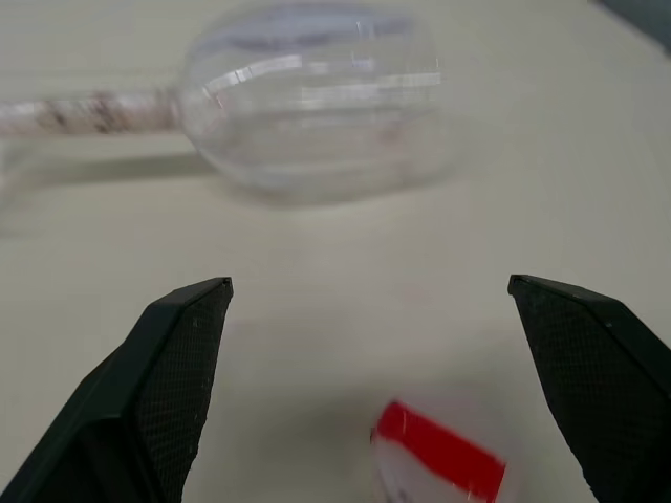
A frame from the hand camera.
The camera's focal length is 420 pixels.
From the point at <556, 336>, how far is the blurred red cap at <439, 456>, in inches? It's about 1.6in.
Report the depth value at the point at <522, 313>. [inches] It's roughly 3.8in from the lens.
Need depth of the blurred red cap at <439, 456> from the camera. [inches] The blurred red cap at <439, 456> sits about 3.9in away.
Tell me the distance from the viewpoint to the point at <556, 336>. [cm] Around 8.3cm.
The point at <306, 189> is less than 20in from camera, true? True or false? true
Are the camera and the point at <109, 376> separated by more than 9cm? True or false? false
